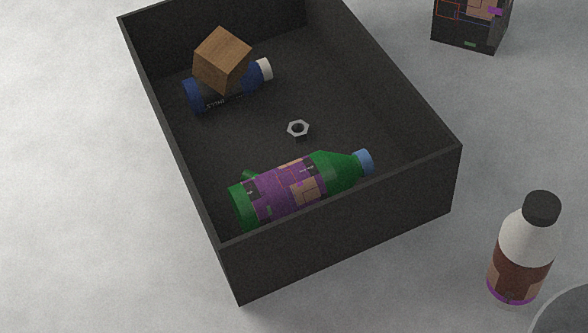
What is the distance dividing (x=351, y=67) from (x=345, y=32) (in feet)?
0.16

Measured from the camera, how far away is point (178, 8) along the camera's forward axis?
2.693 ft

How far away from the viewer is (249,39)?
907 millimetres

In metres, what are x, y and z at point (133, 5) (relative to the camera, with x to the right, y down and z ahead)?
(-0.255, -0.256, 1.006)

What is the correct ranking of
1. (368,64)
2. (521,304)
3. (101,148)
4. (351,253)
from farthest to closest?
(101,148) > (368,64) > (351,253) > (521,304)

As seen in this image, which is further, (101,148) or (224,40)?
(101,148)

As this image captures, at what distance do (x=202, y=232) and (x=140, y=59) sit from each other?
10.69 inches

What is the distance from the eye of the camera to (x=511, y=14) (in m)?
0.91

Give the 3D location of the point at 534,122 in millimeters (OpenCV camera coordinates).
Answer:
(299, -55, 786)

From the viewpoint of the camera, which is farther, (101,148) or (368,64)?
(101,148)

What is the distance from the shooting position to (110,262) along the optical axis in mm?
717

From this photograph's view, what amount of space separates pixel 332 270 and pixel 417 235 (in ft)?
0.34

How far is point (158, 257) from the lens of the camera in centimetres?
71.5

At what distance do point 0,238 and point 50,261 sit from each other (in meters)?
0.08

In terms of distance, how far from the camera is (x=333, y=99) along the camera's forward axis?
0.84 m

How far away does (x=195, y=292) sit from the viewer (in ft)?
2.24

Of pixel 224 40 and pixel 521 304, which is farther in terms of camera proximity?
pixel 224 40

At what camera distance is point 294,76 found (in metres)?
0.87

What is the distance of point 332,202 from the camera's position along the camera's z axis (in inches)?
23.51

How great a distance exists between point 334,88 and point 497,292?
0.35 metres

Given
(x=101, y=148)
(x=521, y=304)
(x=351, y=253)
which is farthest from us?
(x=101, y=148)

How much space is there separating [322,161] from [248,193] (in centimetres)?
8.6

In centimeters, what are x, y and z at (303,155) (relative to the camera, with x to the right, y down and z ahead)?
(1.2, -1.4, 78.3)
